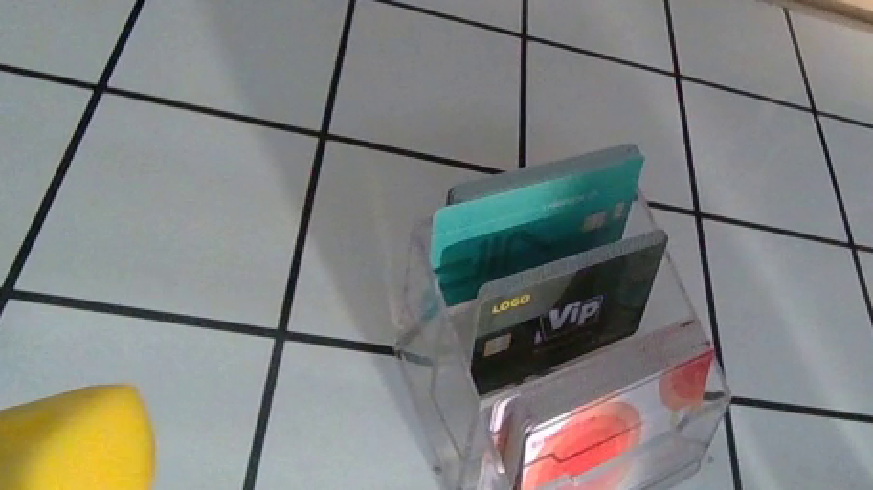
Treated as a south-up map, would the red-circle card at <573, 452> lie to the north of the black VIP card at <565, 318>?
Answer:
yes
If you convert top-origin pixel y to y-up coordinates using y' = height - y, which has the smaller y', the black VIP card at <565, 318> or the red-circle card at <573, 452>?
Answer:
the red-circle card
